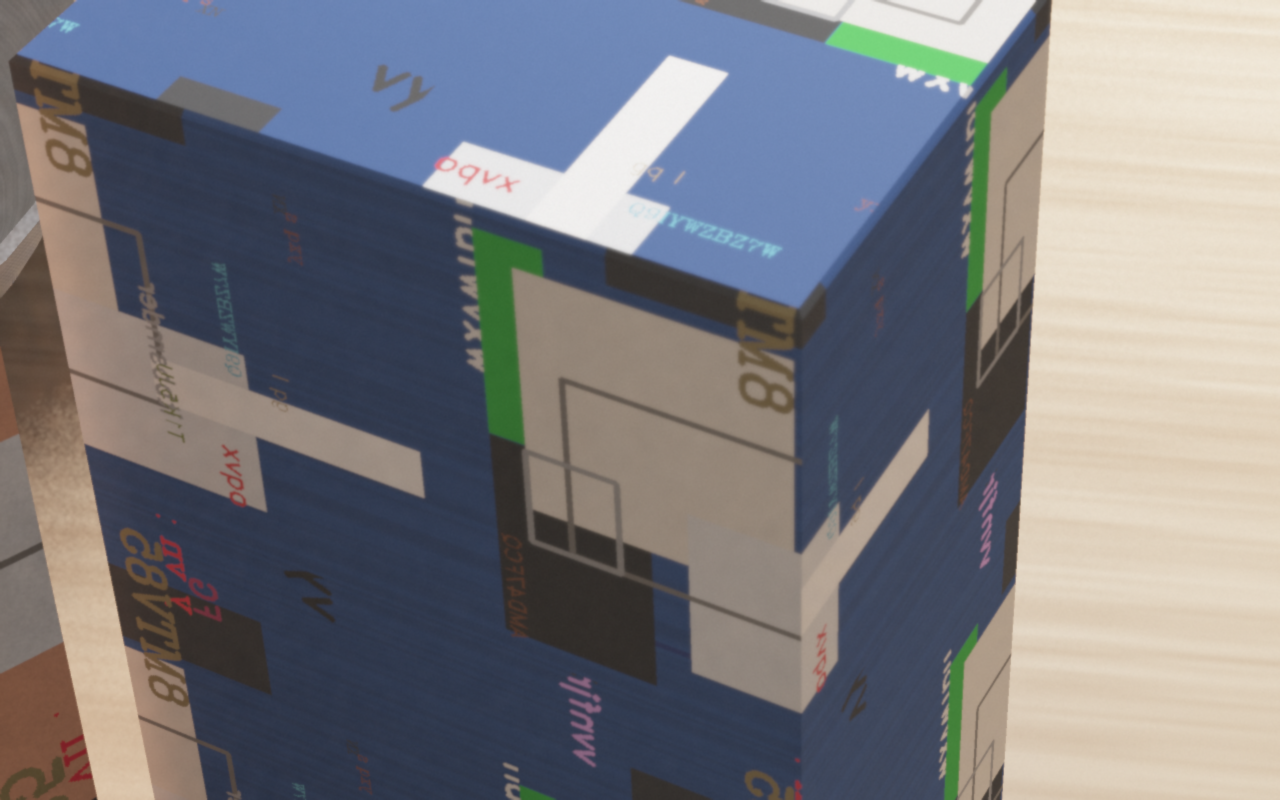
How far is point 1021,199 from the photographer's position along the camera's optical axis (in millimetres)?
406

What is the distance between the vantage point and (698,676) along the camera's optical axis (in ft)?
1.299

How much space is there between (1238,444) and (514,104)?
0.736 feet

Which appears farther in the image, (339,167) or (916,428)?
(916,428)

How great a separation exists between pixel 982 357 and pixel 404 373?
0.074 metres

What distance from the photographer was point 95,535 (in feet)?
1.828

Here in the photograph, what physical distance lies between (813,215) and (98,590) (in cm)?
22.2

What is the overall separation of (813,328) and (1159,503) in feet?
0.703

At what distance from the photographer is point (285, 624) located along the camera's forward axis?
1.419ft

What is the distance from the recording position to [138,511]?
433 mm

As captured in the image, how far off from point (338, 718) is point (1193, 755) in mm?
146

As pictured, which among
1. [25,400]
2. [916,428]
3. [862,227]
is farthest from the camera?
[25,400]

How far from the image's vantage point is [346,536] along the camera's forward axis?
0.414m

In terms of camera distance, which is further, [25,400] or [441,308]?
[25,400]

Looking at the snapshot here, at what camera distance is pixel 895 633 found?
0.415 meters

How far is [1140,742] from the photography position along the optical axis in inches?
20.29

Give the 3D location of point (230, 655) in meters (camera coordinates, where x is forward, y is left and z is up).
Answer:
(0.443, 0.055, -0.034)

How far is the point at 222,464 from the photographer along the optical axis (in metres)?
0.417

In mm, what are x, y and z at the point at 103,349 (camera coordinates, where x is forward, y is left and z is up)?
(415, 67, 6)

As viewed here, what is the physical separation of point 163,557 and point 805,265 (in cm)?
12.0

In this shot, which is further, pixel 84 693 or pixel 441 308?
pixel 84 693

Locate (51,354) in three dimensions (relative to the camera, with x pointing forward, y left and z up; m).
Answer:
(0.592, 0.105, 0.008)

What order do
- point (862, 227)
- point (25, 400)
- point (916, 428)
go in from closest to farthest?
point (862, 227) → point (916, 428) → point (25, 400)
